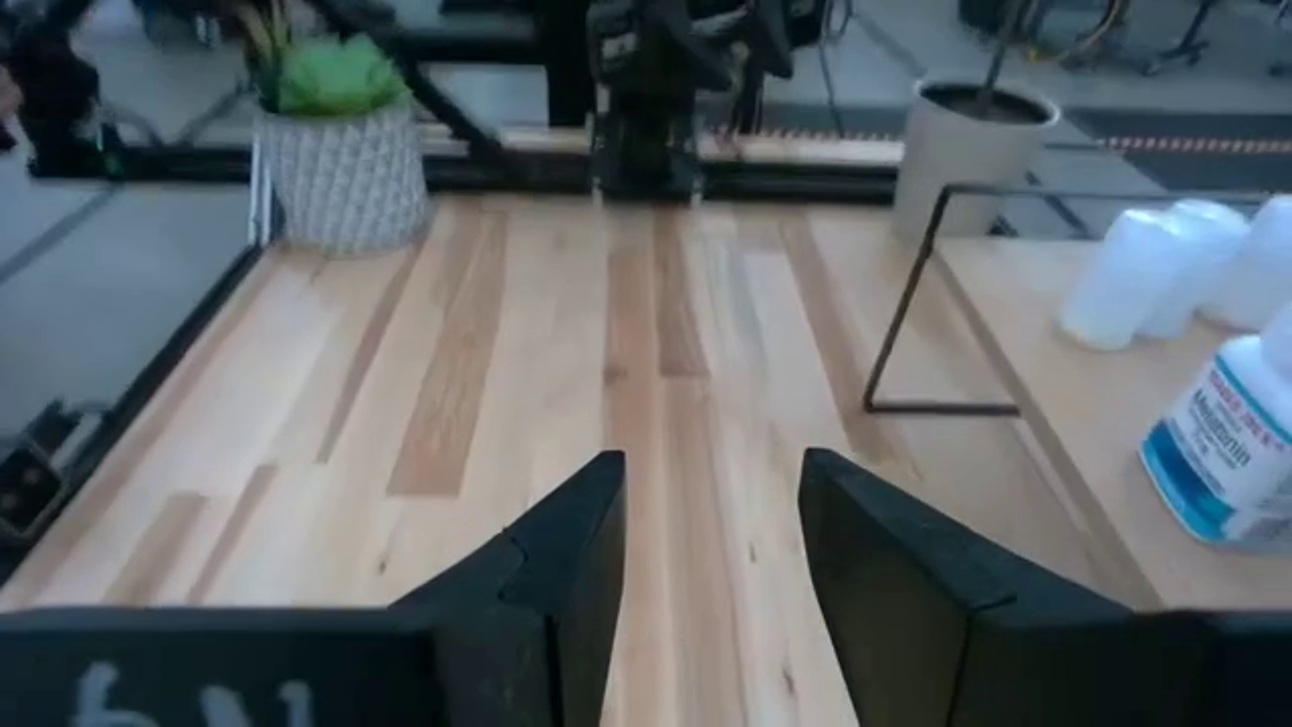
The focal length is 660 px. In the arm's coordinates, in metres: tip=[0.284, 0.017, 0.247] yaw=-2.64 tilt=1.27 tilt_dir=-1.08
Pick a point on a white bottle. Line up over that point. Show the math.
White bottle: at (1254, 289)
Going straight down, the gripper lands: below the picture
Error right in the picture ≈ 0.290 m
Error up in the picture ≈ 0.207 m
Picture right, in the arm's axes = (cos(yaw), sin(yaw)) = (cos(-2.64), sin(-2.64)) = (-0.877, -0.481)
Picture up, in the arm's axes = (-sin(yaw), cos(yaw)) = (0.481, -0.877)
Move = error right * picture right + error up * picture up = 0.290 * (-0.877, -0.481) + 0.207 * (0.481, -0.877) = (-0.155, -0.321) m
New position = tip + move = (0.284, 0.017) + (-0.155, -0.321) = (0.129, -0.304) m
Distance to move = sqrt((-0.155)^2 + (-0.321)^2) = 0.356 m
Already lined up (within 0.02 m)? 0.356 >= 0.02, so no
